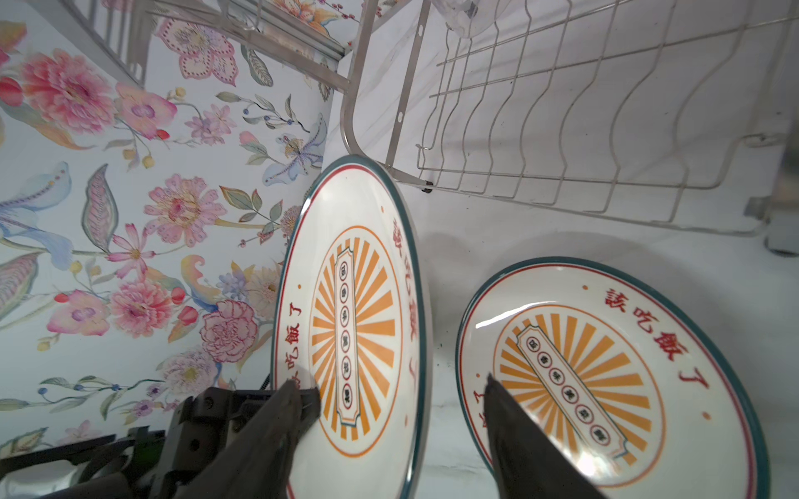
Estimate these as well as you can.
(1) From the dish rack at 653,89, is the gripper toward the right or left edge of the image?
Solution: left
(2) In the photo, does the plate at 606,362 sit to the right or to the left of the fingertips?
Solution: right
(3) Given the dish rack at 653,89, is the plate at 606,362 down or up from it in the picture?
Solution: down
